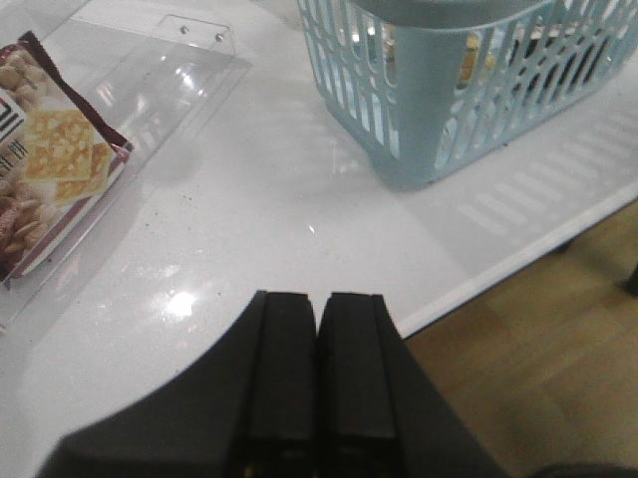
Question: What's the depth to the surface at x=500, y=344, in cm?
Answer: 111.8

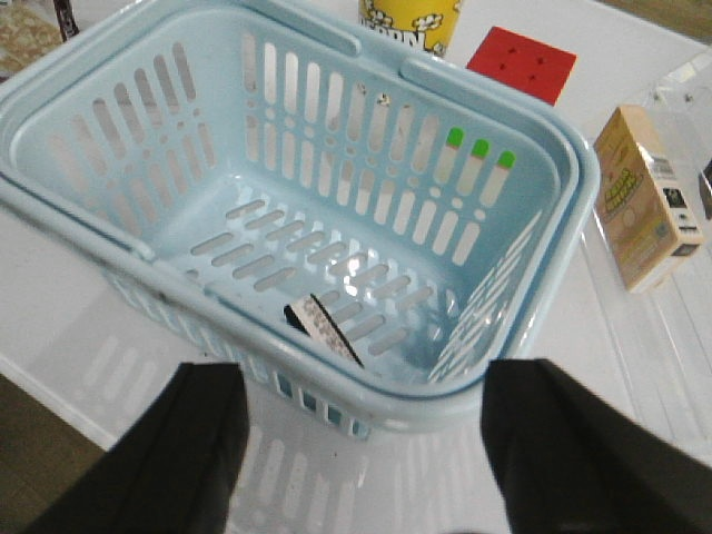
Question: What's the depth to the surface at x=22, y=367, in cm?
Answer: 41.0

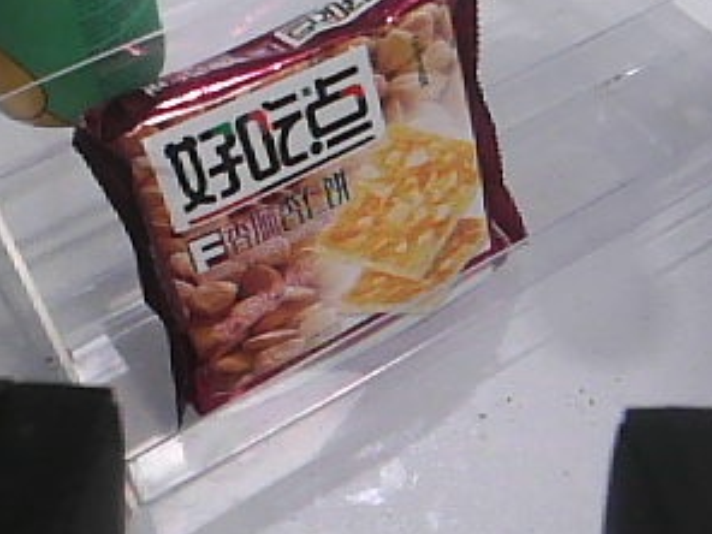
Question: What's the depth to the surface at x=39, y=260, in cm?
Answer: 48.7

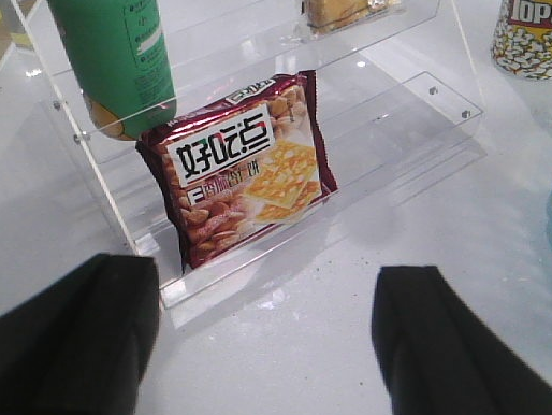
Question: What's the depth to the surface at x=102, y=395, in cm?
Answer: 7.8

